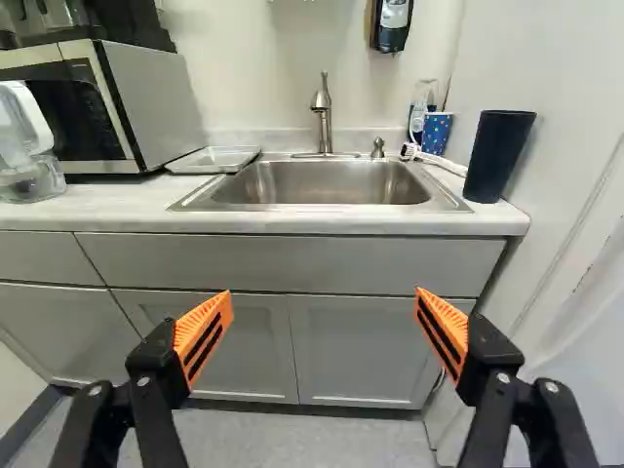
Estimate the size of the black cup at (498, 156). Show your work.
Actual size ≈ 17.3 cm
Endpoints: (487, 203), (509, 110)
Apparent size = √((509 - 487)² + (203 - 110)²) = 96 px
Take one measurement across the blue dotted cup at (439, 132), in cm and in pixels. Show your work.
Actual size ≈ 8.1 cm
Endpoints: (424, 131), (449, 134)
Apparent size = √((449 - 424)² + (134 - 131)²) = 25 px
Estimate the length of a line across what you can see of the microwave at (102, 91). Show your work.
Actual size ≈ 31.1 cm
Endpoints: (102, 41), (102, 173)
Apparent size = 173 - 41 = 132 px
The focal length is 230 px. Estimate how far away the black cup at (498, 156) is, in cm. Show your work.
Distance from the camera = focal length × actual size / apparent size = 230 × 17.3 / 96 = 41.4 cm
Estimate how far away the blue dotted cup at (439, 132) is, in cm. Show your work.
Distance from the camera = focal length × actual size / apparent size = 230 × 8.1 / 25 = 74.5 cm
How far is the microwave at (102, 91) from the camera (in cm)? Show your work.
Distance from the camera = focal length × actual size / apparent size = 230 × 31.1 / 132 = 54.2 cm
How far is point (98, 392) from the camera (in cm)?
9.9
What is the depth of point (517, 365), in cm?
10.8
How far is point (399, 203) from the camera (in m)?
0.797
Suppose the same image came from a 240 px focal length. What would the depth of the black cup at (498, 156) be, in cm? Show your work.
Distance from the camera = focal length × actual size / apparent size = 240 × 17.3 / 96 = 43.2 cm
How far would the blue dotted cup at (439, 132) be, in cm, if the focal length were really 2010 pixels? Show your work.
Distance from the camera = focal length × actual size / apparent size = 2010 × 8.1 / 25 = 651.2 cm
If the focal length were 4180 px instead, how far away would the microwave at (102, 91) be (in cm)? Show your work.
Distance from the camera = focal length × actual size / apparent size = 4180 × 31.1 / 132 = 984.8 cm
